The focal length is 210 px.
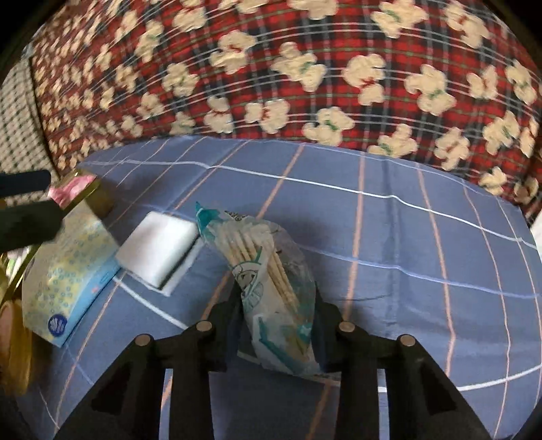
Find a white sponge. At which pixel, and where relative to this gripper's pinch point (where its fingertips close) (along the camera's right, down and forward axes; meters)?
(159, 247), offset (-0.082, -0.026, 0.003)

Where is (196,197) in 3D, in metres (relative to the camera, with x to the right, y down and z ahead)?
(-0.086, -0.040, 0.220)

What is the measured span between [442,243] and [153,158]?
0.439 metres

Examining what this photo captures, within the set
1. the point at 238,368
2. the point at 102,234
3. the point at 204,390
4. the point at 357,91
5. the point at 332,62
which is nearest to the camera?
the point at 204,390

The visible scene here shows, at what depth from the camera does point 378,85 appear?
200 mm

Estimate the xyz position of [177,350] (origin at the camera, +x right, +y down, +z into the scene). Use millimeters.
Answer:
(-34, 42, 61)

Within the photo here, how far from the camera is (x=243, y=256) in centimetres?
10.3

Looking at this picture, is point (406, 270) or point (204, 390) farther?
point (406, 270)

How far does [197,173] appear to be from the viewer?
257mm

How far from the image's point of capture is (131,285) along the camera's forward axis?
0.144 meters

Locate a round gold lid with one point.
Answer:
(14,352)

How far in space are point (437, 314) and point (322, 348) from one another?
0.115 meters

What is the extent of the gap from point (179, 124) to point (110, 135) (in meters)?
0.295

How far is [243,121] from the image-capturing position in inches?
12.30

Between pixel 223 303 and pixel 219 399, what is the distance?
67mm

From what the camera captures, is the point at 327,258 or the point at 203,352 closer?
the point at 203,352

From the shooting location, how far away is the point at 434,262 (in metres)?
0.142

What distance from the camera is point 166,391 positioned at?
0.092 meters

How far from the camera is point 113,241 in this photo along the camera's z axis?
0.141 meters
